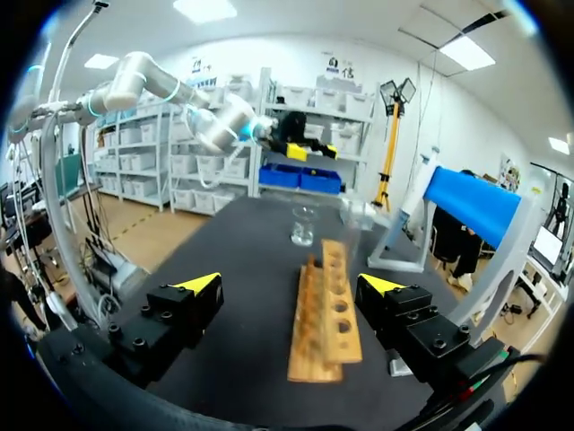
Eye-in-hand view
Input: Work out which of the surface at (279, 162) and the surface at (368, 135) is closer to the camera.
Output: It's the surface at (368, 135).
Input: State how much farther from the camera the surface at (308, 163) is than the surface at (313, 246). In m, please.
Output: Around 1.91 metres deeper.
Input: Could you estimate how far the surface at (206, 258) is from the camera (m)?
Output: I'd say 0.39 metres.
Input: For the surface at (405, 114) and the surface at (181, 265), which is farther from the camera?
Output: The surface at (405, 114) is deeper.
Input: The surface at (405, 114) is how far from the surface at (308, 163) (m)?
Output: Best guess: 1.53 metres.
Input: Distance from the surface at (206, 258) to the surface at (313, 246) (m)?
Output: 0.27 metres
